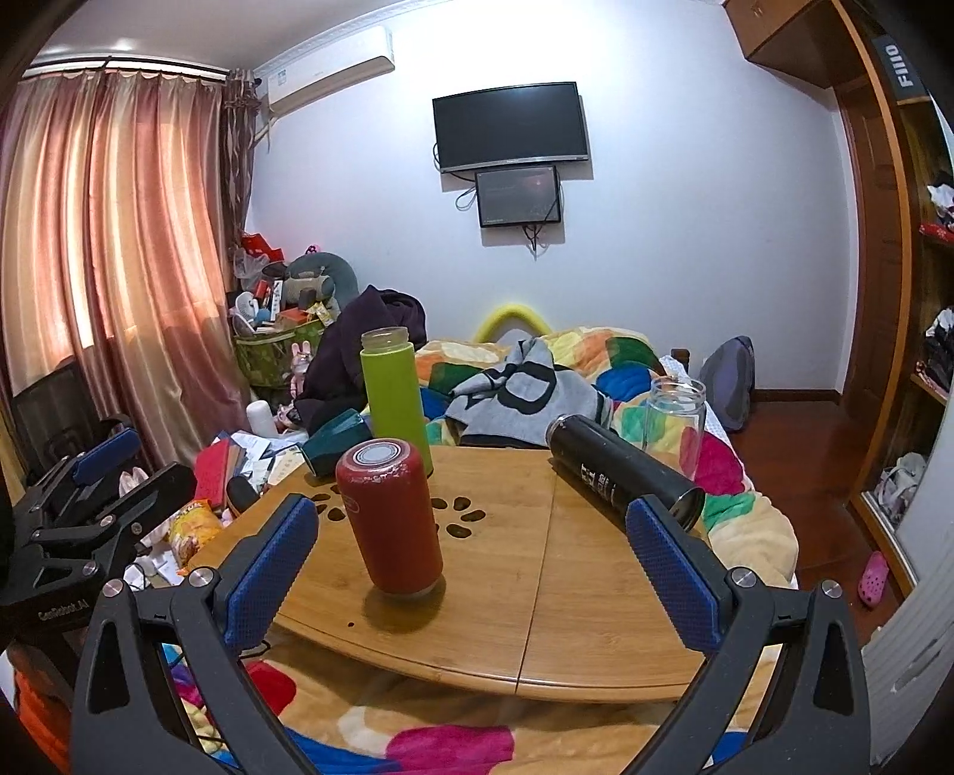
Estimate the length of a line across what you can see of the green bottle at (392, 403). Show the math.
Real span ≈ 5.9 cm
Edge pixels: (369, 407), (420, 399)
Apparent span = √((420 − 369)² + (407 − 399)²) = 52 px
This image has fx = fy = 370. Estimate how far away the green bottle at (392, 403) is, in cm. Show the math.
Distance from the camera = focal length × real span ÷ apparent span = 370 × 5.9 ÷ 52 = 42.0 cm
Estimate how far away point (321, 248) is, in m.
1.977
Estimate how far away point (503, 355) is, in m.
1.161
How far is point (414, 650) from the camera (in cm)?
21.3
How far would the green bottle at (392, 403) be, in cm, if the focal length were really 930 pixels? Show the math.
Distance from the camera = focal length × real span ÷ apparent span = 930 × 5.9 ÷ 52 = 105.5 cm
